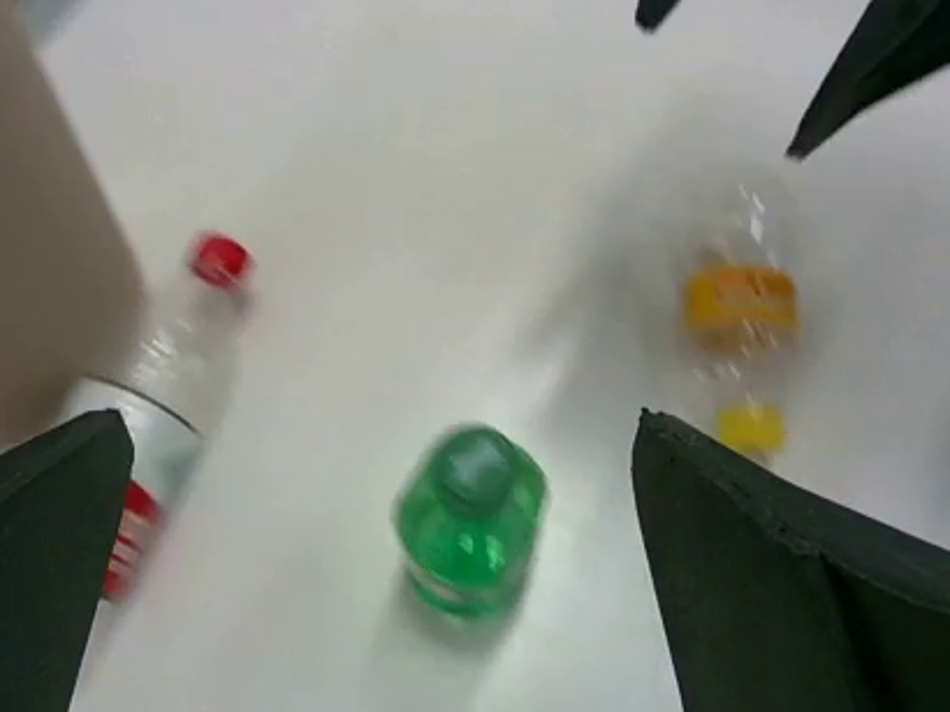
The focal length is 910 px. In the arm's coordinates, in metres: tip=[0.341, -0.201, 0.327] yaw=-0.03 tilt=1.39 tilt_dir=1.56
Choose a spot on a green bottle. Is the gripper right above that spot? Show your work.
Green bottle: at (466, 513)
Going straight down, the gripper lands at: (474, 698)
Error right in the picture ≈ 0.007 m
Error up in the picture ≈ 0.041 m
Picture right, in the arm's axes = (cos(yaw), sin(yaw)) = (cos(-0.03), sin(-0.03)) = (1.000, -0.030)
Picture up, in the arm's axes = (-sin(yaw), cos(yaw)) = (0.030, 1.000)
Move = error right × picture right + error up × picture up = 0.007 × (1.000, -0.030) + 0.041 × (0.030, 1.000) = (0.008, 0.041) m
Target = tip + move = (0.341, -0.201) + (0.008, 0.041) = (0.349, -0.160) m
Distance to move = √(0.008² + 0.041²) = 0.042 m
Lined up (within 0.02 m)? 0.042 ≥ 0.02, so no
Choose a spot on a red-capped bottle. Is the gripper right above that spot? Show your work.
Red-capped bottle: at (167, 390)
Going straight down, the gripper lands at: (474, 698)
Error right in the picture ≈ -0.141 m
Error up in the picture ≈ 0.136 m
Picture right, in the arm's axes = (cos(yaw), sin(yaw)) = (cos(-0.03), sin(-0.03)) = (1.000, -0.030)
Picture up, in the arm's axes = (-sin(yaw), cos(yaw)) = (0.030, 1.000)
Move = error right × picture right + error up × picture up = -0.141 × (1.000, -0.030) + 0.136 × (0.030, 1.000) = (-0.137, 0.140) m
Target = tip + move = (0.341, -0.201) + (-0.137, 0.140) = (0.204, -0.061) m
Distance to move = √((-0.137)² + 0.140²) = 0.196 m
Lined up (within 0.02 m)? 0.196 ≥ 0.02, so no
